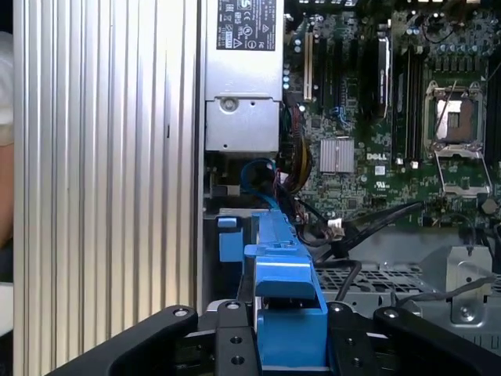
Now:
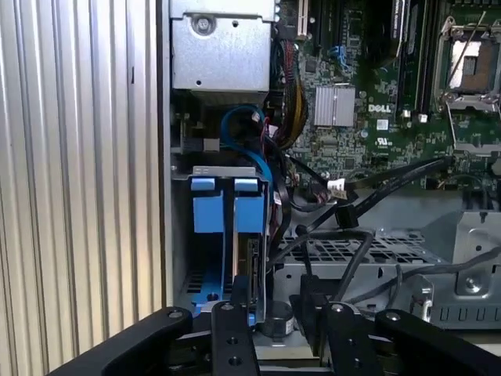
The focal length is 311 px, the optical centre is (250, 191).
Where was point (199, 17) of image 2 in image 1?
[226, 99]
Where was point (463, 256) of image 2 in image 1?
[454, 287]
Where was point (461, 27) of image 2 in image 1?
[442, 89]
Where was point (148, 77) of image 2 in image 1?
[181, 133]
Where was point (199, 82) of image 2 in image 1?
[225, 146]
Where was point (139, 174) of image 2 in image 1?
[171, 213]
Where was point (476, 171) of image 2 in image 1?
[468, 210]
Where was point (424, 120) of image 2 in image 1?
[416, 166]
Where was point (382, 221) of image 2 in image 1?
[385, 255]
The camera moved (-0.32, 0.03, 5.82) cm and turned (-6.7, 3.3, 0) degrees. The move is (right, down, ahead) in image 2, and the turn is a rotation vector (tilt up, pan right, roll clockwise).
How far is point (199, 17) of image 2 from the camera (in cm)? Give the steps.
Match in image 1: (226, 99)
Lens distortion: small
Corrected for the turn = (226, 99) rotated by (6.7, -3.3, 0) degrees = (206, 57)
Parallax in y = 57 - 17 = 40 px
Pixels from centre = 57 - 191 = -134 px
Depth = (focal length * move down - pixels from centre * move ahead) / parallax = (311 * 0.03 - (-134) * 5.82) / 40 = (9.33 - (-779.88)) / 40 = 789.21 / 40 = 19.7 cm
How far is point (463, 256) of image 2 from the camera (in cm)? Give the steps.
Match in image 1: (454, 287)
Lens distortion: small
Corrected for the turn = (454, 287) rotated by (6.7, -3.3, 0) degrees = (424, 246)
Parallax in x = 424 - 463 = -39 px
Pixels from centre = 424 - 250 = 174 px
Depth = (focal length * move right - pixels from centre * move ahead) / parallax = (311 * (-0.32) - 174 * 5.82) / (-39) = (-99.52 - 1012.68) / (-39) = -1112.2 / (-39) = 28.5 cm
